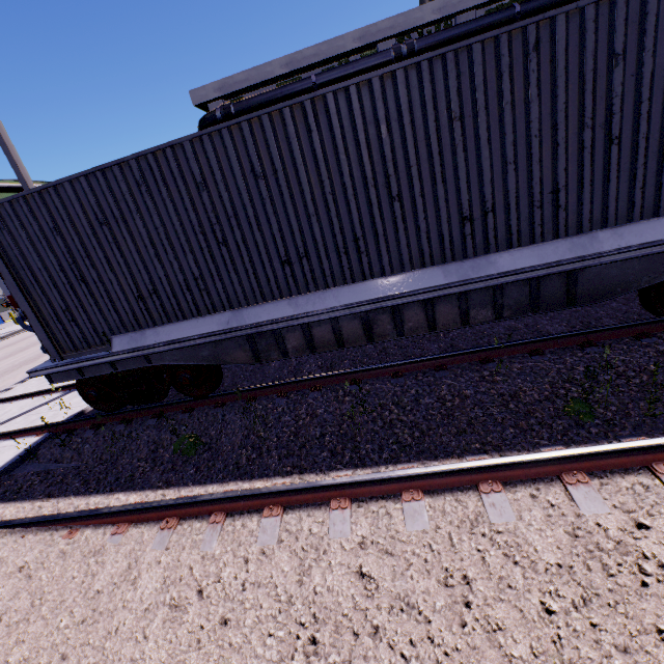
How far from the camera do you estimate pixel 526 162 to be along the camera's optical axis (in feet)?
13.2

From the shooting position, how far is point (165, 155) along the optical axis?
446cm

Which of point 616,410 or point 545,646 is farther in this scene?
point 616,410

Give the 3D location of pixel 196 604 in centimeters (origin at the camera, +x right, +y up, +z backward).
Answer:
(-116, -234, -285)

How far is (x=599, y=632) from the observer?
207cm

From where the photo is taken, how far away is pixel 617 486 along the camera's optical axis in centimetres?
288

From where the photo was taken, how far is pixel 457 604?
2.39 m

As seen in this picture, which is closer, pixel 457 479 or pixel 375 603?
pixel 375 603

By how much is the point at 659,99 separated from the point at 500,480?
449 centimetres

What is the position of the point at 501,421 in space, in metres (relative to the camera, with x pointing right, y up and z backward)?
(2.06, -1.09, -4.03)

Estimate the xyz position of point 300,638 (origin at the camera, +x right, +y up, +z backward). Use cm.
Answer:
(-23, -225, -243)

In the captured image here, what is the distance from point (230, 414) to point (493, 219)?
4975 mm

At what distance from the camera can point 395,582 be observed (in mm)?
2619

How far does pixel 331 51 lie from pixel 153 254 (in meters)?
18.6

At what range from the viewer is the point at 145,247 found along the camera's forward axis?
5.00m

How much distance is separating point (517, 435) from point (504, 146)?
3.38 meters

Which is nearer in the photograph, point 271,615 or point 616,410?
point 271,615

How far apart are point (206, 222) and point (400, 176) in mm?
2759

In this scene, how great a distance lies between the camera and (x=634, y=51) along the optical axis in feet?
11.6

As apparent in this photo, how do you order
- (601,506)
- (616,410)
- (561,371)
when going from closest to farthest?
(601,506), (616,410), (561,371)

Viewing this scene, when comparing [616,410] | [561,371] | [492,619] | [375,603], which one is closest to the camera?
[492,619]

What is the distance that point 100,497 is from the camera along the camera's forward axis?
4414mm

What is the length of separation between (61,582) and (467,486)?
420cm
